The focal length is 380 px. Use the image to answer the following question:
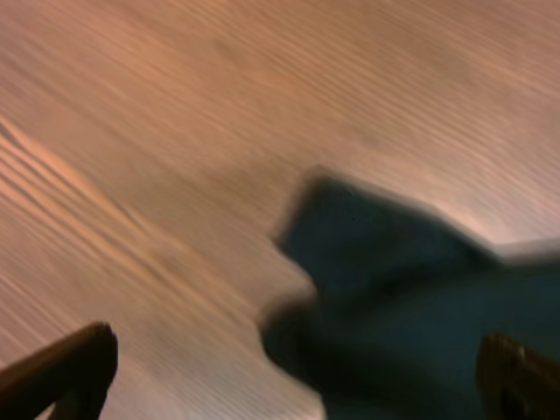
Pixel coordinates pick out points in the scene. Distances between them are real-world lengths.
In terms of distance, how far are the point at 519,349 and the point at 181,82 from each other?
23.9 cm

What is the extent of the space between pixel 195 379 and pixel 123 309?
0.059 m

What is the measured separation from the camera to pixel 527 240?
0.708 ft

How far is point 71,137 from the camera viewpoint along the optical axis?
25.1 centimetres

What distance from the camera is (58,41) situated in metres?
0.266

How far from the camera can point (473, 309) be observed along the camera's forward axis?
0.688 feet

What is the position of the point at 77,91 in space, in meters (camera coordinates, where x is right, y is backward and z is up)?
(-0.134, -0.257, 0.079)

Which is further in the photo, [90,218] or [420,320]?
[90,218]

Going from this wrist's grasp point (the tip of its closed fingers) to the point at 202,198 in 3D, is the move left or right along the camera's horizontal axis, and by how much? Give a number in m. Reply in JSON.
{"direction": "left", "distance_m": 0.052}

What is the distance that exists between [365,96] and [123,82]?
160mm

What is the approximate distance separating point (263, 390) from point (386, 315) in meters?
0.081

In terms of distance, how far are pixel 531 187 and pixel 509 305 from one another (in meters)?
0.073

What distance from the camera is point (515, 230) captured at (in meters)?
0.217

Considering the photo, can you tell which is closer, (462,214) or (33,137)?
(462,214)

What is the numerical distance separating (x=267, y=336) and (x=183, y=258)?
0.068 m

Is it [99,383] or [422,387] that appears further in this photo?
[422,387]

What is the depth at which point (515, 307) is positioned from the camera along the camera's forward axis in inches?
8.21

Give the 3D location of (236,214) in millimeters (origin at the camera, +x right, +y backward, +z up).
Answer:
(-26, -233, -2)

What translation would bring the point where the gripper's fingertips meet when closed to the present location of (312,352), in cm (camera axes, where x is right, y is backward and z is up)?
(1.4, -11.8, -4.7)

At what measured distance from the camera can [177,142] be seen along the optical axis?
245 millimetres

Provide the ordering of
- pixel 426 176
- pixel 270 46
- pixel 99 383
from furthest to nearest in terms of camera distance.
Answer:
1. pixel 270 46
2. pixel 426 176
3. pixel 99 383

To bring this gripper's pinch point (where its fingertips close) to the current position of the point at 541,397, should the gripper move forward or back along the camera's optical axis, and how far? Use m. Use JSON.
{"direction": "back", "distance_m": 0.027}

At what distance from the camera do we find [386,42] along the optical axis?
0.812 ft

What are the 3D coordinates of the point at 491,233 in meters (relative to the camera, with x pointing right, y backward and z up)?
(0.126, -0.218, -0.014)

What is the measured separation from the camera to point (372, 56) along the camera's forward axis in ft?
0.808

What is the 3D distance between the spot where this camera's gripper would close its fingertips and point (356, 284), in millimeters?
130

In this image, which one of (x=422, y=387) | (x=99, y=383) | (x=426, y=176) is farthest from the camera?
(x=426, y=176)
